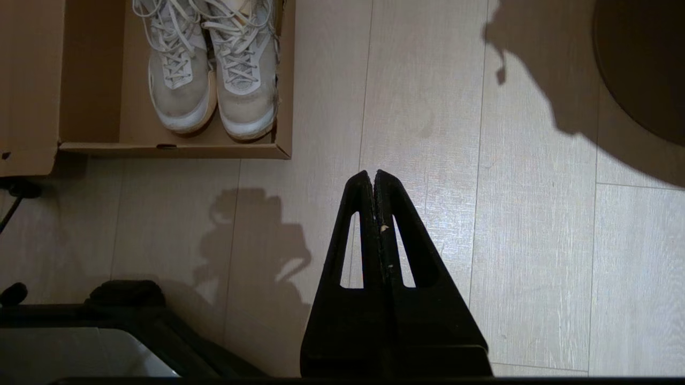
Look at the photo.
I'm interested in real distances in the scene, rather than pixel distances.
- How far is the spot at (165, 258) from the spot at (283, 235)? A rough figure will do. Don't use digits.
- twenty-one centimetres
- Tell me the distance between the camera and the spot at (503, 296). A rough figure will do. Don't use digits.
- fifty-eight centimetres
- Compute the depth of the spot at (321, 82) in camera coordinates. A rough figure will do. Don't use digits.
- sixty centimetres
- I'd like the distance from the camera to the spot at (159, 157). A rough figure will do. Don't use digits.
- fifty-nine centimetres
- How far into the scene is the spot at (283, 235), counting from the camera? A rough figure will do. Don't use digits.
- fifty-nine centimetres
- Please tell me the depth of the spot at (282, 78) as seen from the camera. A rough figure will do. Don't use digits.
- fifty-four centimetres
